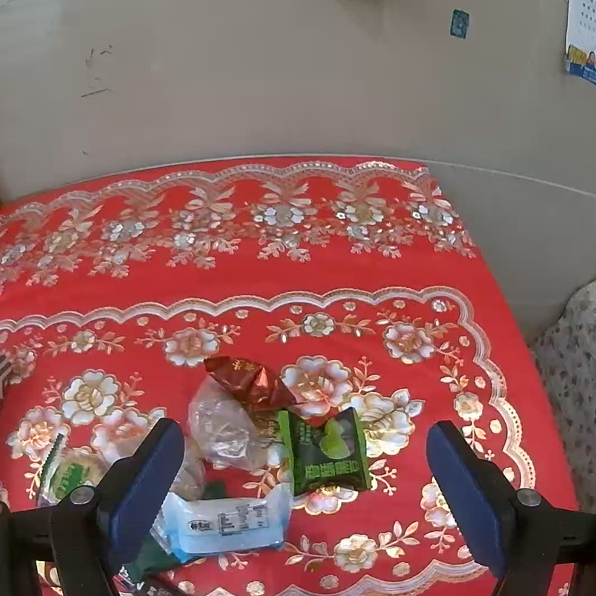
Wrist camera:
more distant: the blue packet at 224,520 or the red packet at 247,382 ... The red packet.
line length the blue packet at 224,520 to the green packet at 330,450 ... 0.084 metres.
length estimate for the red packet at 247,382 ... 0.059 metres.
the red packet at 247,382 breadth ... 0.032 metres.
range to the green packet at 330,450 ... 0.230 metres.
